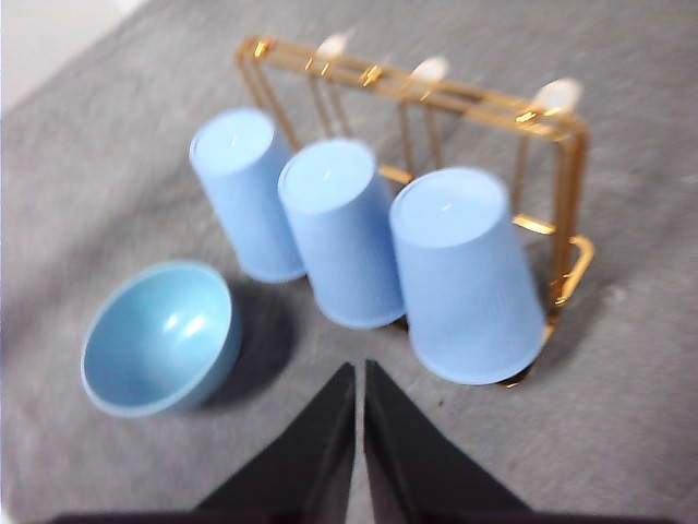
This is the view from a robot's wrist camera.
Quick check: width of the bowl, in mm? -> Approximately 118 millimetres
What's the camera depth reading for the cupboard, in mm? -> Approximately 242 millimetres
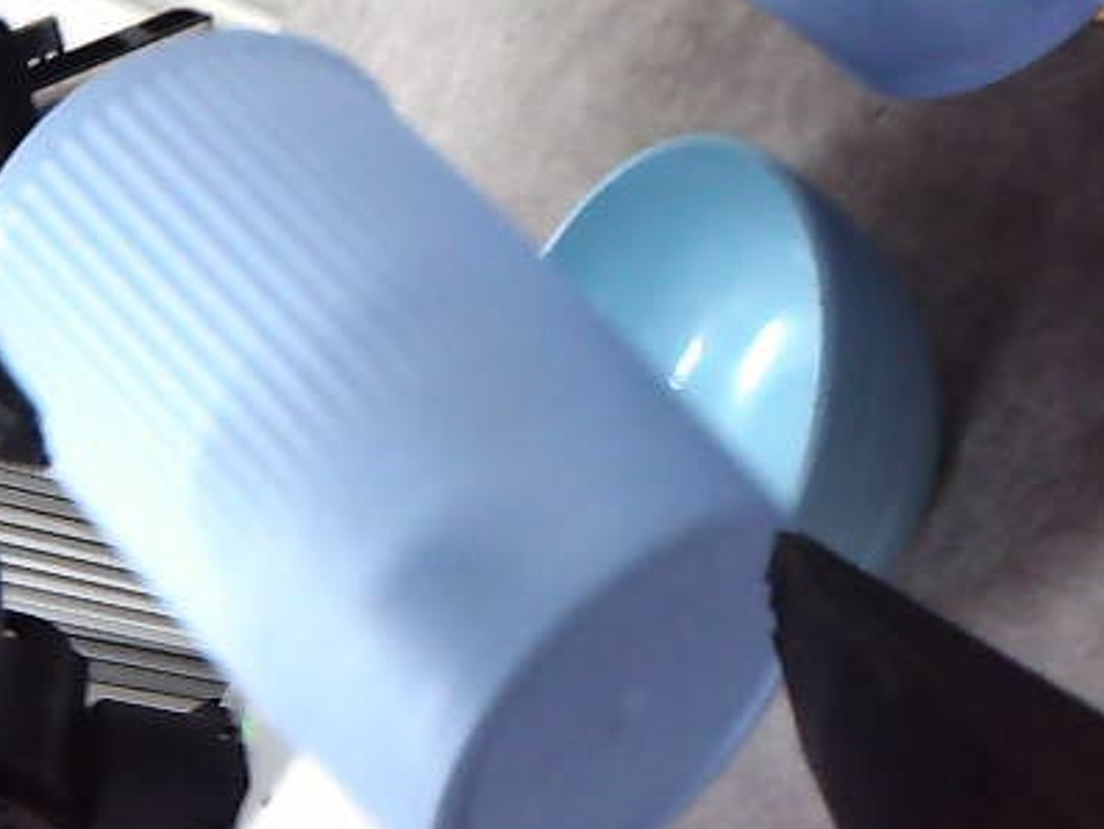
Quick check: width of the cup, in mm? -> Approximately 66 millimetres
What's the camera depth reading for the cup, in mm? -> Approximately 145 millimetres
